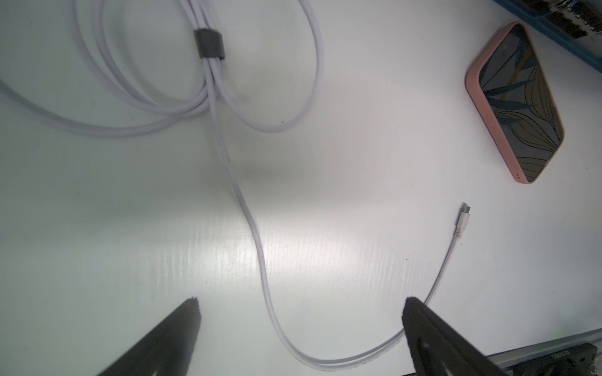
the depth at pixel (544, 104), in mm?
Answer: ~219mm
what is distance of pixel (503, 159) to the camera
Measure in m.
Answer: ~0.228m
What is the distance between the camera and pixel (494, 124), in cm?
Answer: ~20.6cm
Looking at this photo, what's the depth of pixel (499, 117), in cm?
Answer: ~20.3cm
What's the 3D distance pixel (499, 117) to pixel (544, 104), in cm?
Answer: ~6.7cm
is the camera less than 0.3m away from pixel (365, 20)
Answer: yes
